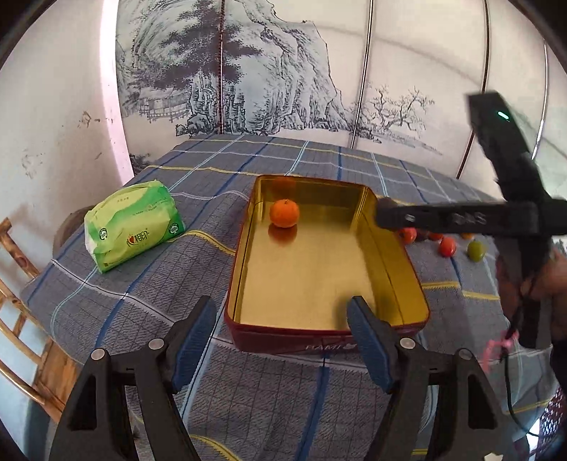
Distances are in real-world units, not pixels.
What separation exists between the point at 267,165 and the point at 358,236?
26.7cm

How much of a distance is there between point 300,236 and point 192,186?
0.762ft

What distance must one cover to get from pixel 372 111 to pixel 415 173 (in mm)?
291

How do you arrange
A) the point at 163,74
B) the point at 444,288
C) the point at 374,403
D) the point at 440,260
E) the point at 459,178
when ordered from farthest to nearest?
the point at 459,178, the point at 163,74, the point at 440,260, the point at 444,288, the point at 374,403

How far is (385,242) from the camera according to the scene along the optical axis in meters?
0.264

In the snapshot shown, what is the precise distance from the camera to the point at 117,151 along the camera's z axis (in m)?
0.786

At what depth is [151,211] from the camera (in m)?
0.239

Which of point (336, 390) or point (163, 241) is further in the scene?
point (163, 241)

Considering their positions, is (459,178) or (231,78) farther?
(459,178)

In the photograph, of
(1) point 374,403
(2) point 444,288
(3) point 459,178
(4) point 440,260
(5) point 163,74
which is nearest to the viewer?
(1) point 374,403

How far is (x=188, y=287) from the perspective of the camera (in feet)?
0.674

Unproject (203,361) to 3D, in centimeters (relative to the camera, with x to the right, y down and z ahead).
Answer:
(-6.9, 11.3, 15.7)

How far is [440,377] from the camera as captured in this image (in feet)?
0.173

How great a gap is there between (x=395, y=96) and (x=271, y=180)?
0.647m

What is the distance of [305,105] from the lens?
0.684m

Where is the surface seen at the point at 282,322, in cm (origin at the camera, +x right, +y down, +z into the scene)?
(-0.1, 8.7, 19.7)

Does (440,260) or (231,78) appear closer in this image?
(440,260)

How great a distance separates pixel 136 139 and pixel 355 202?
948 millimetres

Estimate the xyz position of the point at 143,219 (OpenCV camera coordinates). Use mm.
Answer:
(-170, -15, 229)

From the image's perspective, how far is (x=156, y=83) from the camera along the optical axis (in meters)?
0.609

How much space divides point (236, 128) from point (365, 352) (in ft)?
2.706

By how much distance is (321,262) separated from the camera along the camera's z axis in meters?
0.262

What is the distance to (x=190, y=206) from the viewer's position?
0.333m
